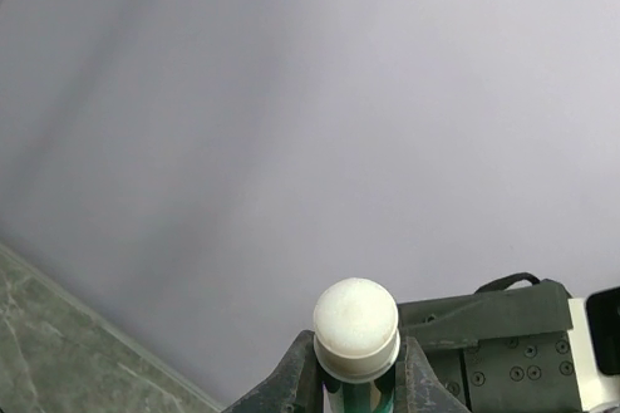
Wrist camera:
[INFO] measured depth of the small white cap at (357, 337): 10.8 centimeters
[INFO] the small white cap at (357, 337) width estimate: 1.7 centimeters
